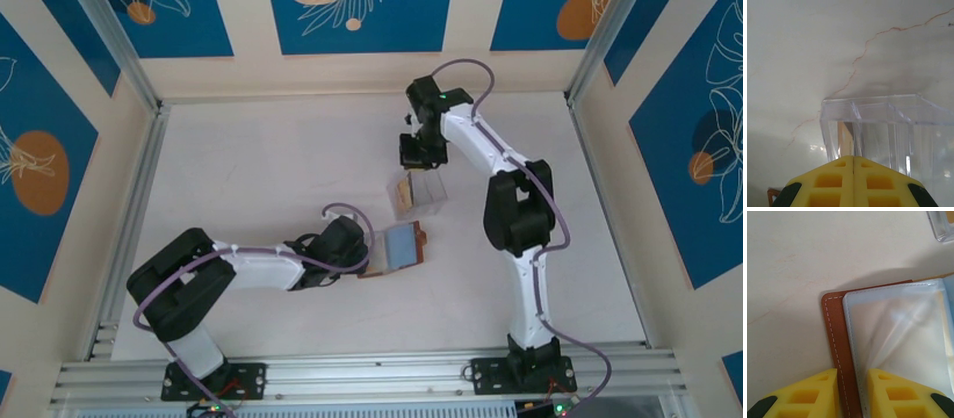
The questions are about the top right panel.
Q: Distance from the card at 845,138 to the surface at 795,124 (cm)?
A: 6 cm or so.
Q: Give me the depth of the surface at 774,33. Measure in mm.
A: The surface at 774,33 sits about 167 mm away.
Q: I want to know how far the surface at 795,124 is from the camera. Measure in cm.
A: 19 cm from the camera.
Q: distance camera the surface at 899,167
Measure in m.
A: Close to 0.18 m.
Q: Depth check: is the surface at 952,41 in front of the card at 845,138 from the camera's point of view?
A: Yes
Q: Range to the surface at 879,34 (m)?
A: Approximately 0.14 m.
